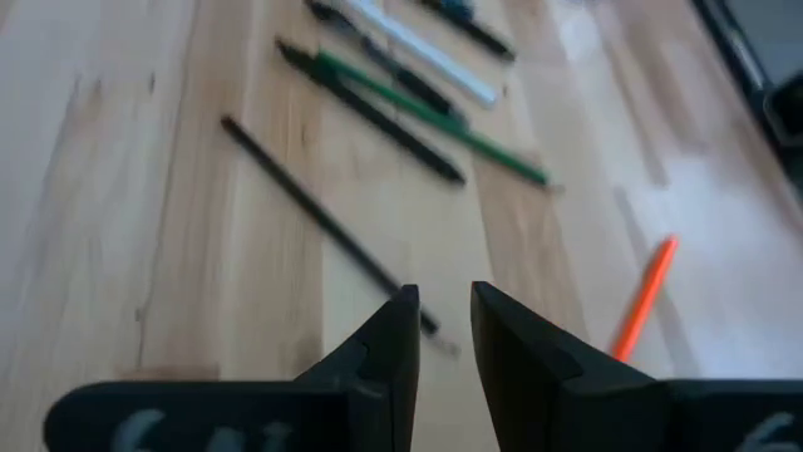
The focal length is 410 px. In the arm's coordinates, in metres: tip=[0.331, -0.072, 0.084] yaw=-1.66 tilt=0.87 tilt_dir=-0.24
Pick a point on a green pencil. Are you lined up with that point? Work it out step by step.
Green pencil: at (489, 150)
Where the gripper would land if lowered straight down: (393, 365)
Offset right in the picture ≈ 0.056 m
Offset up in the picture ≈ 0.125 m
Picture right, in the arm's axes = (cos(yaw), sin(yaw)) = (cos(-1.66), sin(-1.66)) = (-0.089, -0.996)
Picture up, in the arm's axes = (-sin(yaw), cos(yaw)) = (0.996, -0.089)
Move = offset right × picture right + offset up × picture up = 0.056 × (-0.089, -0.996) + 0.125 × (0.996, -0.089) = (0.120, -0.067) m
New position = tip + move = (0.331, -0.072) + (0.120, -0.067) = (0.451, -0.139) m
Distance to move = √(0.120² + (-0.067)²) = 0.137 m
Lined up (within 0.02 m)? 0.137 ≥ 0.02, so no
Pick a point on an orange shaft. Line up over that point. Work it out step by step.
Orange shaft: at (661, 261)
Where the gripper would land if lowered straight down: (393, 365)
Offset right in the picture ≈ 0.156 m
Offset up in the picture ≈ 0.061 m
Picture right, in the arm's axes = (cos(yaw), sin(yaw)) = (cos(-1.66), sin(-1.66)) = (-0.089, -0.996)
Picture up, in the arm's axes = (-sin(yaw), cos(yaw)) = (0.996, -0.089)
Move = offset right × picture right + offset up × picture up = 0.156 × (-0.089, -0.996) + 0.061 × (0.996, -0.089) = (0.047, -0.161) m
New position = tip + move = (0.331, -0.072) + (0.047, -0.161) = (0.378, -0.233) m
Distance to move = √(0.047² + (-0.161)²) = 0.168 m
Lined up before moving (within 0.02 m)? 0.168 ≥ 0.02, so no
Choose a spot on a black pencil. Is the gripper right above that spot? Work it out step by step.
Black pencil: at (380, 276)
Where the gripper would land if lowered straight down: (393, 365)
Offset right in the picture ≈ -0.007 m
Offset up in the picture ≈ 0.042 m
Picture right, in the arm's axes = (cos(yaw), sin(yaw)) = (cos(-1.66), sin(-1.66)) = (-0.089, -0.996)
Picture up, in the arm's axes = (-sin(yaw), cos(yaw)) = (0.996, -0.089)
Move = offset right × picture right + offset up × picture up = -0.007 × (-0.089, -0.996) + 0.042 × (0.996, -0.089) = (0.042, 0.003) m
New position = tip + move = (0.331, -0.072) + (0.042, 0.003) = (0.373, -0.069) m
Distance to move = √(0.042² + 0.003²) = 0.042 m
Lined up (within 0.02 m)? 0.042 ≥ 0.02, so no
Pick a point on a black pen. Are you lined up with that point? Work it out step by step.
Black pen: at (494, 42)
Where the gripper would land if lowered straight down: (393, 365)
Offset right in the picture ≈ 0.067 m
Offset up in the picture ≈ 0.219 m
Picture right, in the arm's axes = (cos(yaw), sin(yaw)) = (cos(-1.66), sin(-1.66)) = (-0.089, -0.996)
Picture up, in the arm's axes = (-sin(yaw), cos(yaw)) = (0.996, -0.089)
Move = offset right × picture right + offset up × picture up = 0.067 × (-0.089, -0.996) + 0.219 × (0.996, -0.089) = (0.212, -0.086) m
New position = tip + move = (0.331, -0.072) + (0.212, -0.086) = (0.543, -0.158) m
Distance to move = √(0.212² + (-0.086)²) = 0.229 m
Lined up (within 0.02 m)? 0.229 ≥ 0.02, so no
